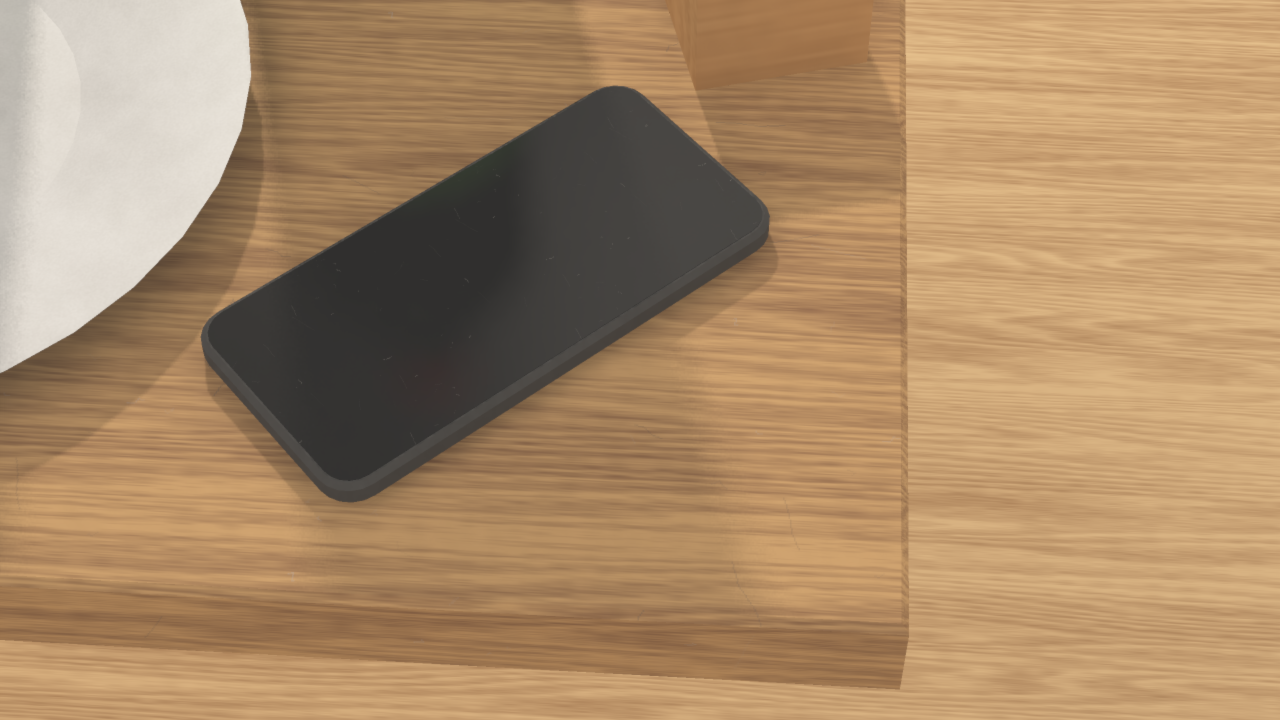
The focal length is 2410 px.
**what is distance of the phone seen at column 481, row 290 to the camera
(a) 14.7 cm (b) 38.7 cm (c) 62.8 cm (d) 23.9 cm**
(c) 62.8 cm

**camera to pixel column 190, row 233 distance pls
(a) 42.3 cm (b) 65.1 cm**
(b) 65.1 cm

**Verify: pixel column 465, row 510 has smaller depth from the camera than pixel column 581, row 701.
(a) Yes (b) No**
(a) Yes

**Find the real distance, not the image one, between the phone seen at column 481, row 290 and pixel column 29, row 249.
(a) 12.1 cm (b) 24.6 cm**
(a) 12.1 cm

